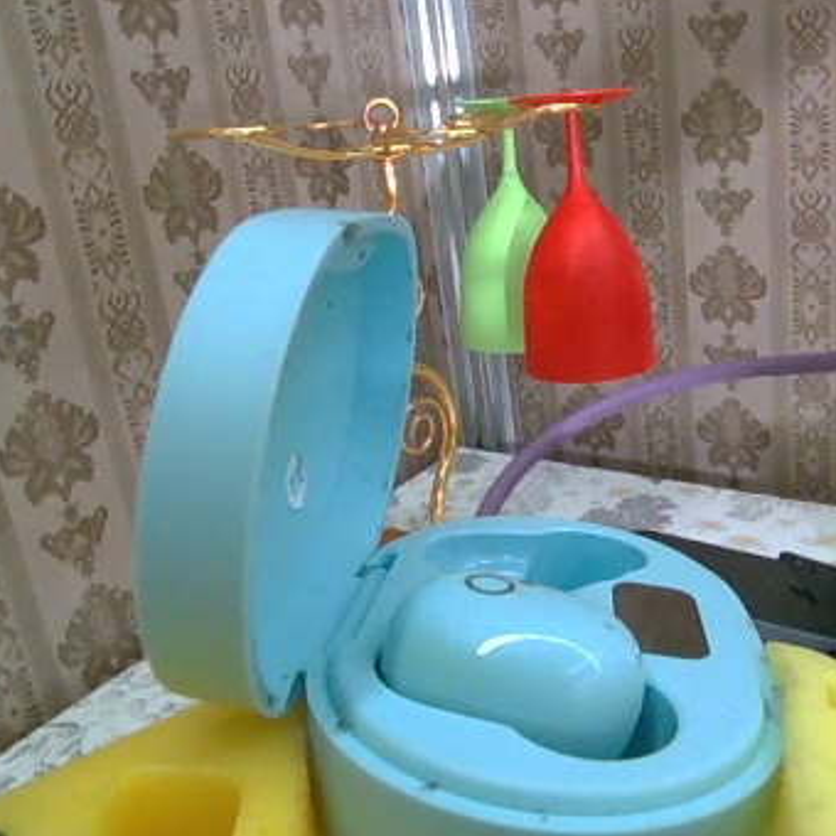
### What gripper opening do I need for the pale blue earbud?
1 centimetre

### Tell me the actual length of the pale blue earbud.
2 centimetres

